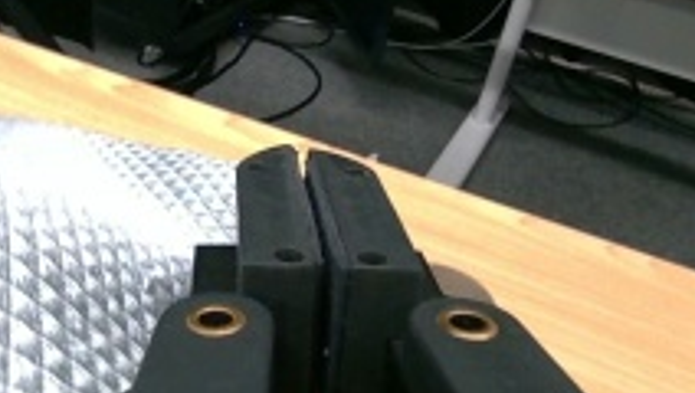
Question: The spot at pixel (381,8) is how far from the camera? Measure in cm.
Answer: 147.9 centimetres

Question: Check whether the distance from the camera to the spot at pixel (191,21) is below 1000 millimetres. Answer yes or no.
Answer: no

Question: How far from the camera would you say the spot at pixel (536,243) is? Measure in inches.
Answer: 14.3 inches

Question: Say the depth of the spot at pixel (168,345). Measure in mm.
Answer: 66 millimetres

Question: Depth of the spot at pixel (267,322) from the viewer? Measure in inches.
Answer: 2.8 inches

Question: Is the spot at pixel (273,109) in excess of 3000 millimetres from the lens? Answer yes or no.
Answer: no

